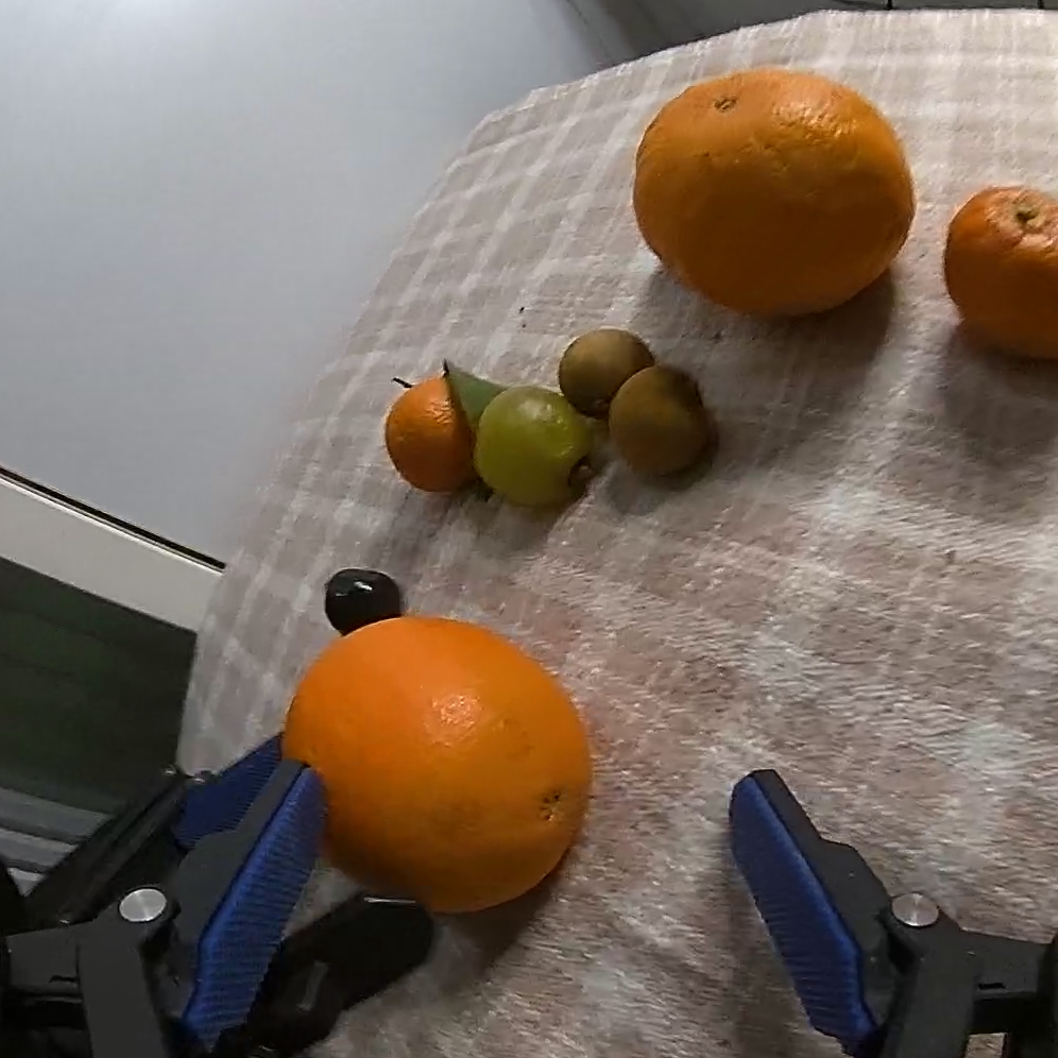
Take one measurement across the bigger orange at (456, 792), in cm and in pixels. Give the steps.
Actual size ≈ 7.0 cm
Opposite edges: (381, 621), (504, 900)
Apparent size = √((504 - 381)² + (900 - 621)²) = 305 px
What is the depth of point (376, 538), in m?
0.255
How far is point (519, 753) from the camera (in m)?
0.134
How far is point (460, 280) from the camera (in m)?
0.282
